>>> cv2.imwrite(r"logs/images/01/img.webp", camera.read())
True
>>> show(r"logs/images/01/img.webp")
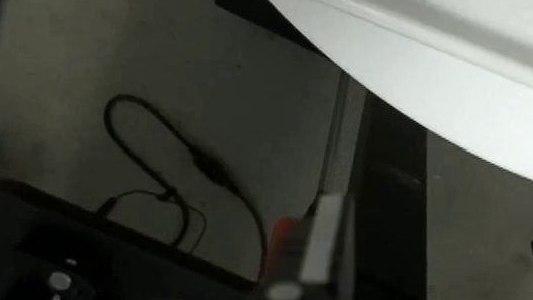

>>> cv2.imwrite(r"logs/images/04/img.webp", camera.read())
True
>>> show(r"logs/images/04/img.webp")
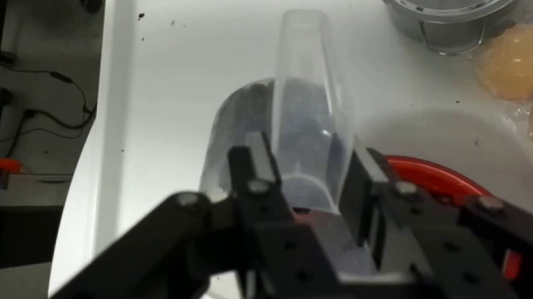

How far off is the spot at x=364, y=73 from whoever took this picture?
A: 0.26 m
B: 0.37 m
B: 0.37 m

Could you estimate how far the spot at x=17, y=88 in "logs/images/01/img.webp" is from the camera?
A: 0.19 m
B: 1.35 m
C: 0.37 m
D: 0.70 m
B: 1.35 m

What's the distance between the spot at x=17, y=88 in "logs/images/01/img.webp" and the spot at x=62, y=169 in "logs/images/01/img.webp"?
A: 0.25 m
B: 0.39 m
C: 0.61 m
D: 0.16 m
D: 0.16 m

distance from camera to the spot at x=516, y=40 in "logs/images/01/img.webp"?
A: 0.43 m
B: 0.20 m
A: 0.43 m

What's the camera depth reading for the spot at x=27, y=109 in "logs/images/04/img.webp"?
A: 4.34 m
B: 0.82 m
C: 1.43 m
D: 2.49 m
C: 1.43 m

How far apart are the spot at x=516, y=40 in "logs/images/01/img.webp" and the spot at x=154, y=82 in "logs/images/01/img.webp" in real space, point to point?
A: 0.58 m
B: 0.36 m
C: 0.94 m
C: 0.94 m

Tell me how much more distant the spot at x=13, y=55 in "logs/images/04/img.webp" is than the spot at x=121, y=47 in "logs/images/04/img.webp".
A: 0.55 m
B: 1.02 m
B: 1.02 m

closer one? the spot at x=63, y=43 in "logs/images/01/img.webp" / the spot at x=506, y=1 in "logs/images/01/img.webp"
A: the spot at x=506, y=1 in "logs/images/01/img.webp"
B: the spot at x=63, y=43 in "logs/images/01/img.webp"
A: the spot at x=506, y=1 in "logs/images/01/img.webp"

